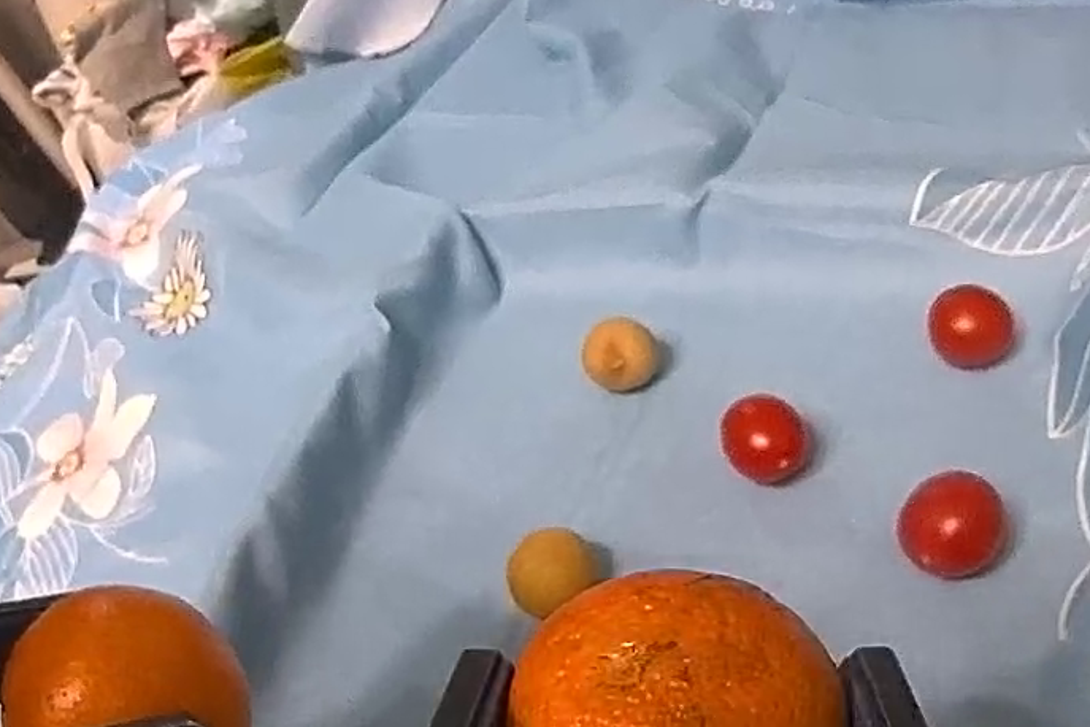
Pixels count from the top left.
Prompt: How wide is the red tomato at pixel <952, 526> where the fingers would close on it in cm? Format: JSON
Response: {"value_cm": 3.0}

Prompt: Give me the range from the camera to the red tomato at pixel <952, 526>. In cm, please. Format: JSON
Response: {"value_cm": 25.2}

